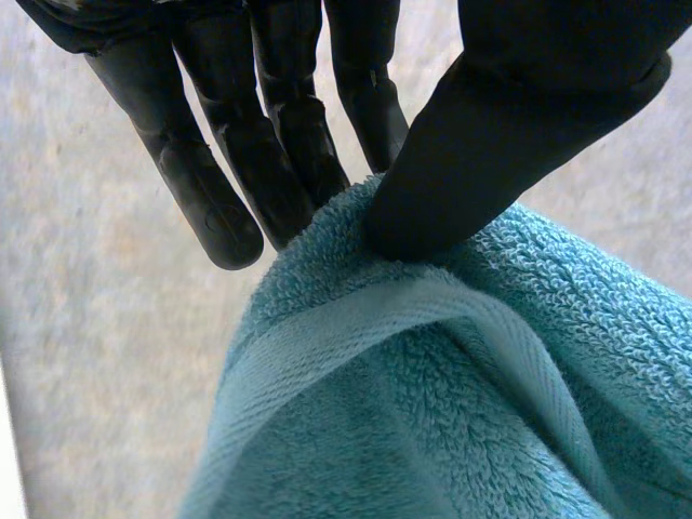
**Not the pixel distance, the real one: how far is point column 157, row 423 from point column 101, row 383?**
approx. 0.095 m

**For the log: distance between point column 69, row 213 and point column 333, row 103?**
approx. 0.413 m

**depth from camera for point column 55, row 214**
approx. 0.584 m

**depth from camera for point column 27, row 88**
approx. 0.586 m

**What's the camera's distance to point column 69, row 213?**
approx. 0.587 m

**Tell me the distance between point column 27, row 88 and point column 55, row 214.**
approx. 0.181 m

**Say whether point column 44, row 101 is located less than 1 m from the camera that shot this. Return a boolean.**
true

